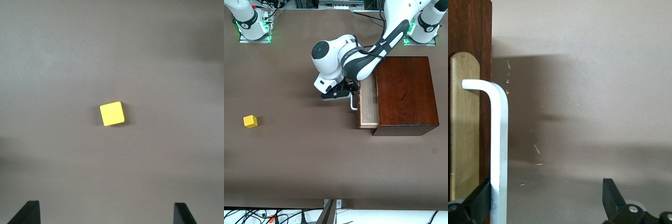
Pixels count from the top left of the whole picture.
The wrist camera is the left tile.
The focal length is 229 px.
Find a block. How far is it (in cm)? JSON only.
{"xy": [112, 114], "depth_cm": 53.7}
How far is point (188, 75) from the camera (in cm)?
56.4
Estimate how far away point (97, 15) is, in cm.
55.5
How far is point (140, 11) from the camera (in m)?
0.549
